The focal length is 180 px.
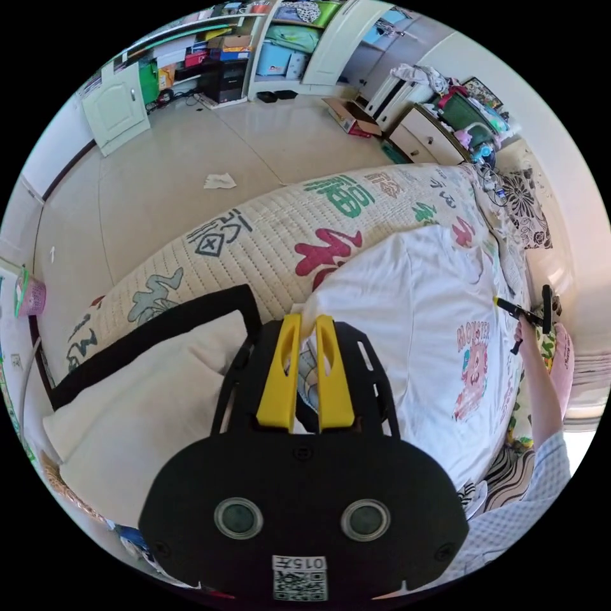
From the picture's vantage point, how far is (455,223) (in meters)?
0.34

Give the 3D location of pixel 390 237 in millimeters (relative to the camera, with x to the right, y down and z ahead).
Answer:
(124, -112, 243)

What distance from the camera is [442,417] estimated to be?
0.787 ft

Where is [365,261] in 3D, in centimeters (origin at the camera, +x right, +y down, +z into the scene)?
(7.2, -6.3, 21.7)

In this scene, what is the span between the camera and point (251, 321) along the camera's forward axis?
0.14 meters

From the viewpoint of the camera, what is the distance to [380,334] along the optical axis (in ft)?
0.73

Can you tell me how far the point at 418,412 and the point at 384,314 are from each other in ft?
0.55

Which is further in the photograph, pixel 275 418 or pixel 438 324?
pixel 438 324

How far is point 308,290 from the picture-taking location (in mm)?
200

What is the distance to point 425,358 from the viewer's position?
23.9 cm

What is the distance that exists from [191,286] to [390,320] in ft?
0.80

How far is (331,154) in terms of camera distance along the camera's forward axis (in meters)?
0.86

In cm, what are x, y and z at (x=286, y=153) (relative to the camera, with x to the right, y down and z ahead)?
(-13.3, -89.3, 77.1)

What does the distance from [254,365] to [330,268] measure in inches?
6.32

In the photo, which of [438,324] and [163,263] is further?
[438,324]

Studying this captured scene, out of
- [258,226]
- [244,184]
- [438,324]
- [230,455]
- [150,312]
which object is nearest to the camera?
[230,455]

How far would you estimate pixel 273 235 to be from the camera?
0.19 meters

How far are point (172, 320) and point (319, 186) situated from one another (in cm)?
26.4

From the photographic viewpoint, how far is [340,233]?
223 mm

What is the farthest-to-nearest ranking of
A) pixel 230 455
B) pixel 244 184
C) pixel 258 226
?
pixel 244 184, pixel 258 226, pixel 230 455

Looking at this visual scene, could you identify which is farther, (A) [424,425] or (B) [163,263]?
(A) [424,425]

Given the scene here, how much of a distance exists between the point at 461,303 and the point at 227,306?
41.2 centimetres

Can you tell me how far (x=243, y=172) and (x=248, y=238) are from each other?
813mm
